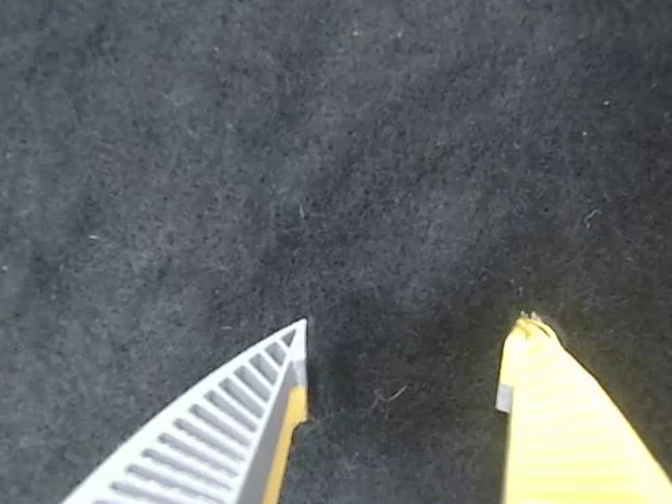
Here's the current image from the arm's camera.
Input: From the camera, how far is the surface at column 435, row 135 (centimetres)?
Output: 12.7 centimetres.
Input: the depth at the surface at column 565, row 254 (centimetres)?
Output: 12.9 centimetres.
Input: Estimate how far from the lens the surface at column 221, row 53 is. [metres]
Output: 0.127 metres.
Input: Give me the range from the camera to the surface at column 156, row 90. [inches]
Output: 5.1 inches.
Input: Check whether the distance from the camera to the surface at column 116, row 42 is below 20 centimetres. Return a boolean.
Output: True
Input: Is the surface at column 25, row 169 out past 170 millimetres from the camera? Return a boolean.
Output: False
